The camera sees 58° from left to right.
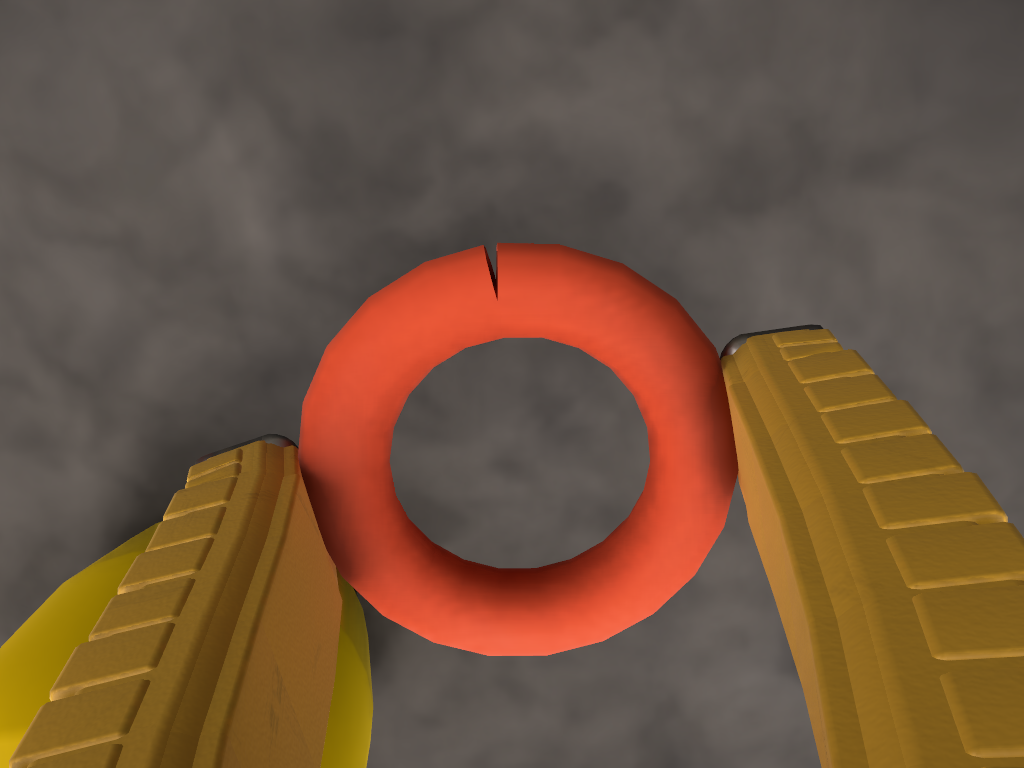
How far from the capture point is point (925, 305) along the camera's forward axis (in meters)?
0.266

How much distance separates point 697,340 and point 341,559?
0.235ft

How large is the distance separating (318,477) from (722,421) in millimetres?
68

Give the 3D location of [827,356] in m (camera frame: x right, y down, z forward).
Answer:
(0.048, -0.004, 0.142)

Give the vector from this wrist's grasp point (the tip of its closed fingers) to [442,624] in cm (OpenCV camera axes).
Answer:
(-1.4, 2.8, -0.2)

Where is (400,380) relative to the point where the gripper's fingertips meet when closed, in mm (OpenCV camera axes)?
(-20, -15, -16)

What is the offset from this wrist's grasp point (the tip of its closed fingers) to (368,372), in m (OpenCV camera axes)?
(-0.025, -0.016, -0.018)

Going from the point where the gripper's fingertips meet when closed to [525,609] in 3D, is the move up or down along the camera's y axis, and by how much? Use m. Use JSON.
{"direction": "down", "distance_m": 0.026}

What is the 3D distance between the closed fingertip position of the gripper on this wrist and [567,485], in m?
0.120

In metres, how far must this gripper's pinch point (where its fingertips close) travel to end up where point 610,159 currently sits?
0.117

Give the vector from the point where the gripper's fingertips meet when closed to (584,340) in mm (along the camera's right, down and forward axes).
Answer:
(10, -22, -17)

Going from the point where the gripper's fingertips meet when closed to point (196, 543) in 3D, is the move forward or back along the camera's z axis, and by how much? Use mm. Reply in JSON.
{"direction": "back", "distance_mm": 38}

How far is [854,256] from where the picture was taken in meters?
0.261

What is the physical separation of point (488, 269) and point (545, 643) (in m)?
0.069

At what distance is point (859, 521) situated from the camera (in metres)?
0.099

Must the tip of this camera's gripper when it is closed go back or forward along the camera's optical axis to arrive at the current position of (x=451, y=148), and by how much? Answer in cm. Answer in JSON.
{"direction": "forward", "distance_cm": 8.5}

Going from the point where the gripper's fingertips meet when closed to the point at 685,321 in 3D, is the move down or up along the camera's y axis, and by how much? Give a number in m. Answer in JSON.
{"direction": "up", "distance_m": 0.025}

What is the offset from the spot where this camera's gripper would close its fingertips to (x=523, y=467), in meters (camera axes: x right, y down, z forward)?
(0.002, 0.011, 0.116)

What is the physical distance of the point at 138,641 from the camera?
10.8cm

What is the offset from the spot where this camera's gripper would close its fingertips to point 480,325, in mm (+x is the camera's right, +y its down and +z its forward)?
(-7, -24, -20)
